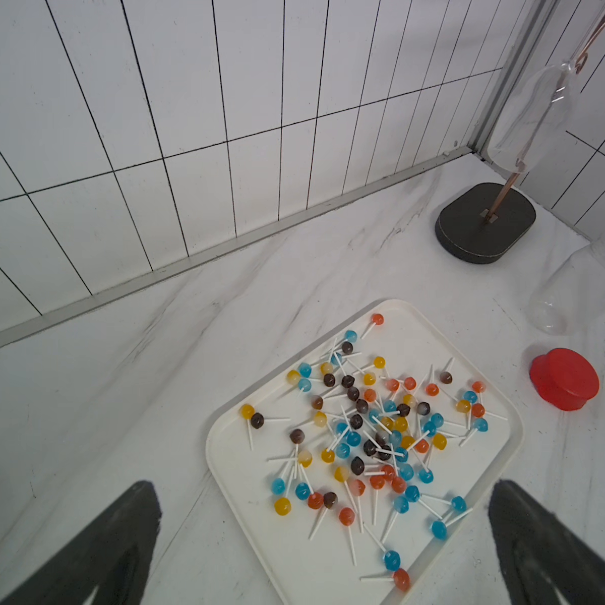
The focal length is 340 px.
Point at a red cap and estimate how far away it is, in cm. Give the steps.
Pixel: (563, 376)
Endpoints: (541, 397), (586, 359)
Size in pixels = √((586 - 541)² + (397 - 359)²) = 59 px
Actual size ≈ 7.2 cm
Depth = focal length × actual size / size in pixels = 340 × 7.2 / 59 = 41.5 cm
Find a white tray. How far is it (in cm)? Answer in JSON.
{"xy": [311, 572], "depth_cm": 29.4}
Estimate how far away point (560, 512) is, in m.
0.352
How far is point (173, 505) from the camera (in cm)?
31.0
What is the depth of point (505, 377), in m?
0.431
